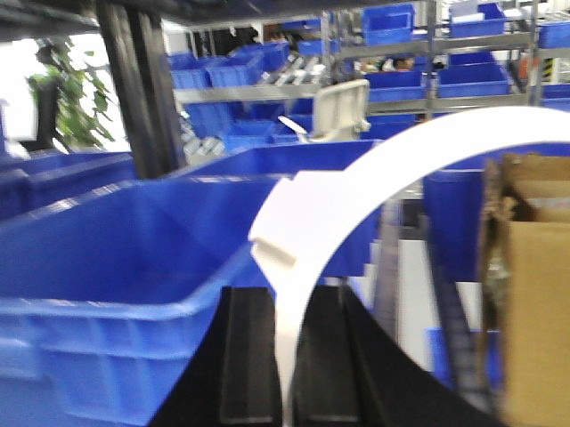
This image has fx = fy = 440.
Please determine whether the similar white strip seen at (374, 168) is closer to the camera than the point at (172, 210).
yes
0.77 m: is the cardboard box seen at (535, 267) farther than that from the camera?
no
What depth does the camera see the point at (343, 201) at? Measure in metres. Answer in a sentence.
The point at (343, 201) sits about 0.12 m away.
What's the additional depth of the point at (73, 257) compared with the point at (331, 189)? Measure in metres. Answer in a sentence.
The point at (73, 257) is farther by 0.46 m.
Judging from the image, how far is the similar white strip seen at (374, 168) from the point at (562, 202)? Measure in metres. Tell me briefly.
Roughly 0.30 m in a straight line.
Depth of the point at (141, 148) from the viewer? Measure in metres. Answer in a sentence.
I'd estimate 0.95 m.
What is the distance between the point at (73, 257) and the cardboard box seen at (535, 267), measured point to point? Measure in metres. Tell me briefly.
Estimated: 0.53 m.
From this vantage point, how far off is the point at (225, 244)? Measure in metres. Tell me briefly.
Around 0.71 m.
